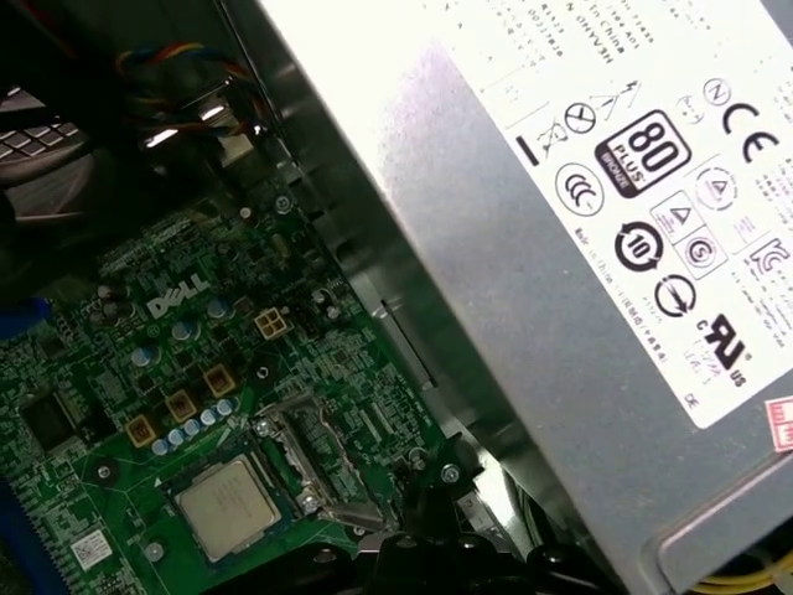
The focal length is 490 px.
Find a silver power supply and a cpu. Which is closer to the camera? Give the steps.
Silver power supply: pixel (582, 211), depth ≈ 6.7 cm
Cpu: pixel (229, 506), depth ≈ 19.3 cm
Compare the depths: 6.7 < 19.3
Answer: silver power supply
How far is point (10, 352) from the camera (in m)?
0.20
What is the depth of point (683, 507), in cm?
6.4
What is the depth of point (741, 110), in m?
0.07
